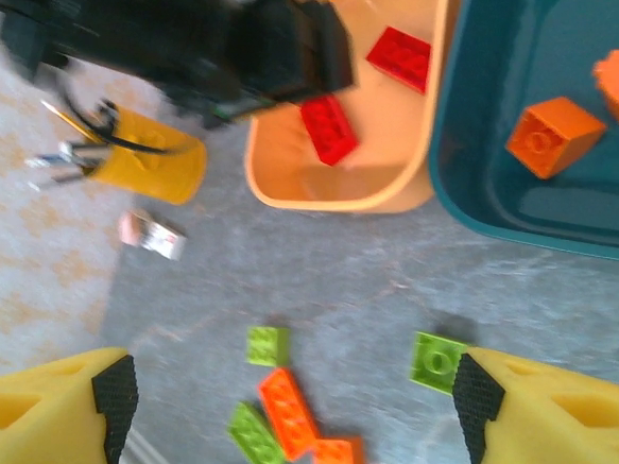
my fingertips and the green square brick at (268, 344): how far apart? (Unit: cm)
Approximately 27.5 centimetres
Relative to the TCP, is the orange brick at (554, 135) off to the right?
Yes
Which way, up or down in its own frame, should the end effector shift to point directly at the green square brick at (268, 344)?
Down
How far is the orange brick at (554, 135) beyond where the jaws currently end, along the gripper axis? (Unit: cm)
Approximately 16.5 centimetres
